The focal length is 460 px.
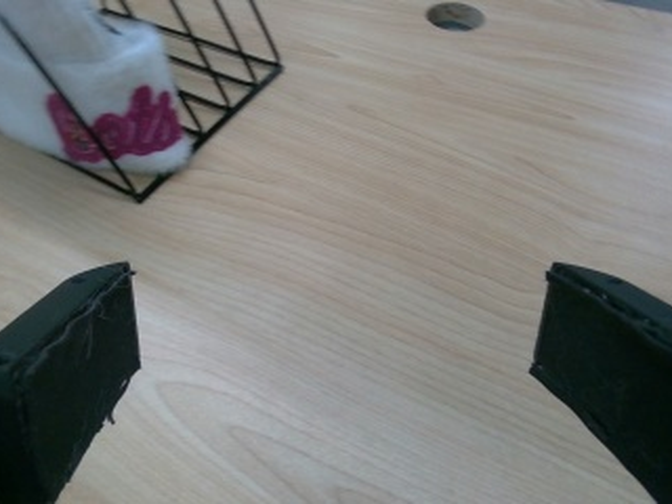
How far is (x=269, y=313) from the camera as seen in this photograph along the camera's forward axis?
0.22 m

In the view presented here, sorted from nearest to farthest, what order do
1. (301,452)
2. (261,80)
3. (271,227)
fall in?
1. (301,452)
2. (271,227)
3. (261,80)

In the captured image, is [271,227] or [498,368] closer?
[498,368]

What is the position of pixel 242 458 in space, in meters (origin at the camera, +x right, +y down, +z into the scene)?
(-0.038, 0.084, 0.182)

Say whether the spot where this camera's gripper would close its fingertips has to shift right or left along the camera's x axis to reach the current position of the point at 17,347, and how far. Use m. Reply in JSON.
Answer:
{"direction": "left", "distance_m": 0.043}

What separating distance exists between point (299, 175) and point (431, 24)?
20.9 cm

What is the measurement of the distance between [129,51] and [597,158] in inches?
11.11

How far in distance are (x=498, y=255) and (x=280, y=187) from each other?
12.8cm

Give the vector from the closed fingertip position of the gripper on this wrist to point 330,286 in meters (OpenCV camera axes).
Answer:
(-0.002, 0.009, 0.121)

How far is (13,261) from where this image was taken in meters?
0.23

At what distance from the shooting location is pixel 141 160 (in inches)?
10.13

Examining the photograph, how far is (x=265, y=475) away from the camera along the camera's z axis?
0.18 meters

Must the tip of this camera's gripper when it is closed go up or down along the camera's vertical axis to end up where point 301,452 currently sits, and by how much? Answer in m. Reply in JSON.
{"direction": "down", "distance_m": 0.074}

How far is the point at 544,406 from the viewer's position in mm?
205

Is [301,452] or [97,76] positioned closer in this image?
[301,452]

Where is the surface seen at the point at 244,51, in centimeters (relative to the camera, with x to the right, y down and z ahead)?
(-7.3, -16.0, 35.8)

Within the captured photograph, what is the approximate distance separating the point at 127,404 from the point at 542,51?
0.38 meters

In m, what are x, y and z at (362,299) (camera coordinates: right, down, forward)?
(0.013, 0.024, 0.231)

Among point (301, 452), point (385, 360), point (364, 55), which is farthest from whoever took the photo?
point (364, 55)

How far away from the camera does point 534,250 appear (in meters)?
0.26

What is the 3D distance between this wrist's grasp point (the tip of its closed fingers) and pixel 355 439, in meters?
0.10

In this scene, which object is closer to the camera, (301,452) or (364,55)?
(301,452)

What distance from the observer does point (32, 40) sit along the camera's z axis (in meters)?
0.21

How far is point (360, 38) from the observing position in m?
0.37

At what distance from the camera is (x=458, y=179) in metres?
0.28

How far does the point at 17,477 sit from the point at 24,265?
0.21m

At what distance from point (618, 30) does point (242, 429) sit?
0.42 metres
